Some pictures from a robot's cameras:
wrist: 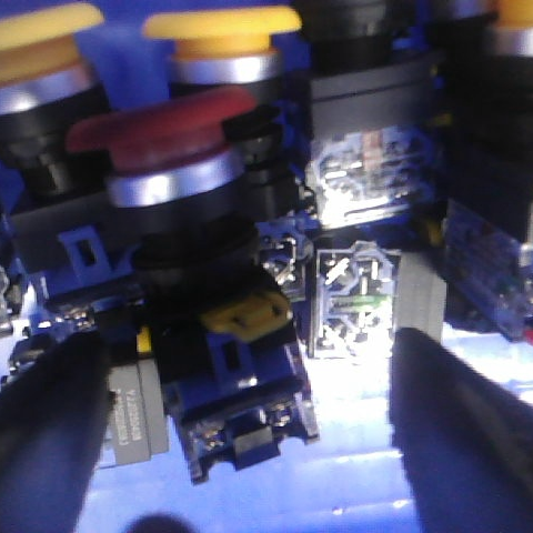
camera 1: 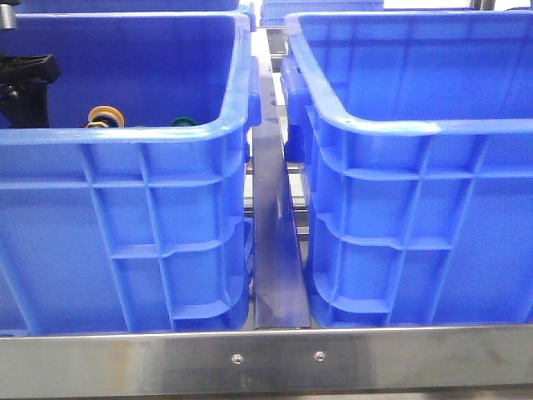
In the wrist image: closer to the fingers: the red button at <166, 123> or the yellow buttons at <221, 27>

The red button.

